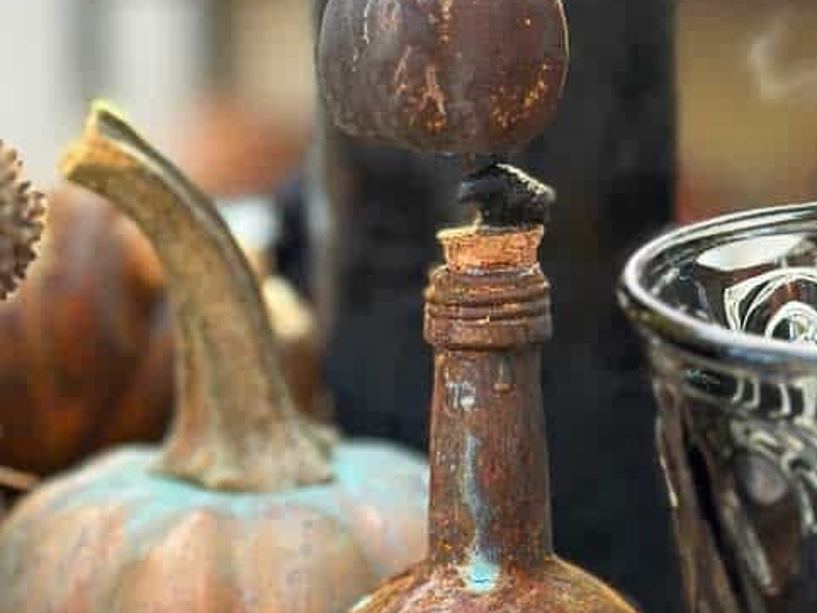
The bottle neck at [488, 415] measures 0.020 m across.
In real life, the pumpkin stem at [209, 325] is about 0.091 m long.
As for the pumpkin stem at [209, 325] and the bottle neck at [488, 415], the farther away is the pumpkin stem.
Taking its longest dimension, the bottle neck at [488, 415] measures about 0.065 m.
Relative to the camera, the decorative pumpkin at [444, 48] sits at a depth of 0.543 m.
